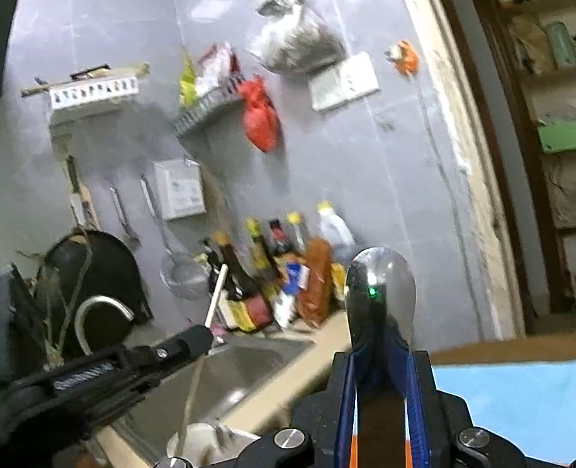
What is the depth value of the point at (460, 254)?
About 751 millimetres.
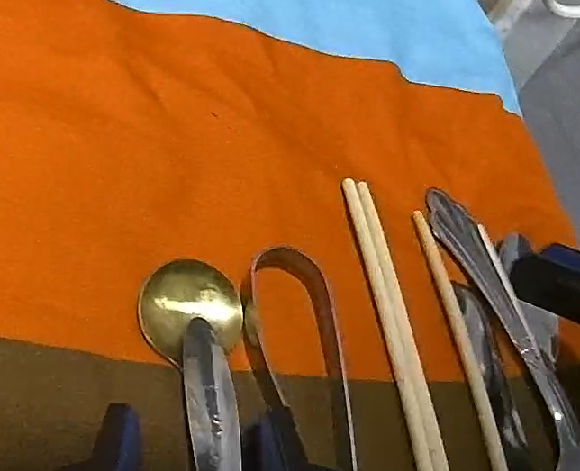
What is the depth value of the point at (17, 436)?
About 105 millimetres.
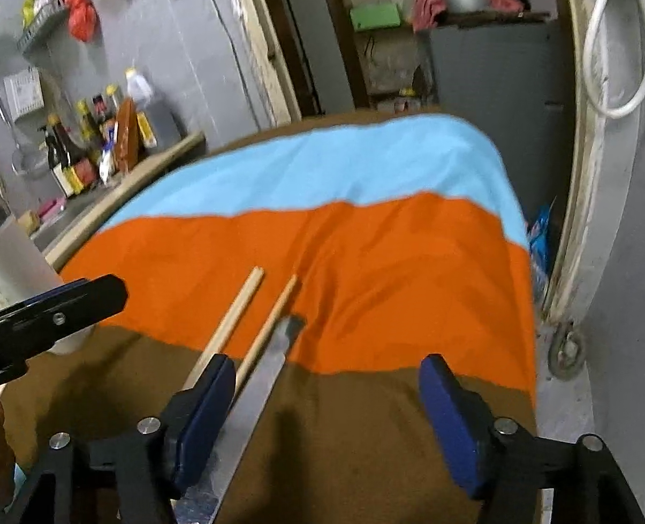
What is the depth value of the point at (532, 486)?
About 49 millimetres.
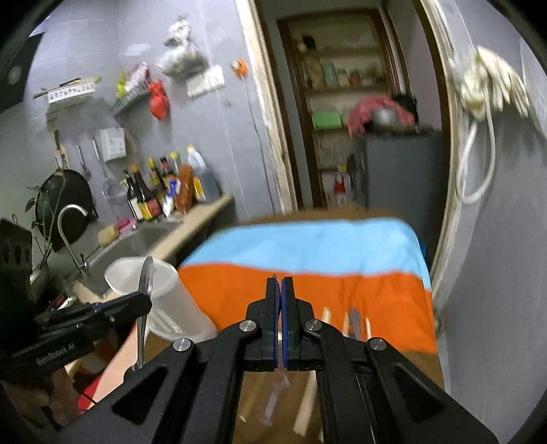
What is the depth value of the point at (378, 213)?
About 469 millimetres.
